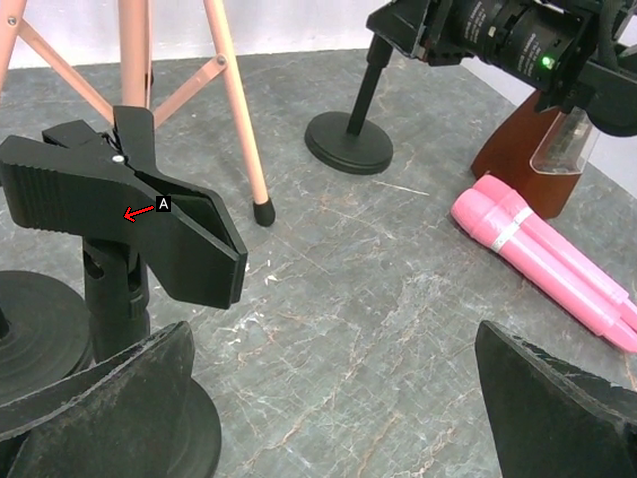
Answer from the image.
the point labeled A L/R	left
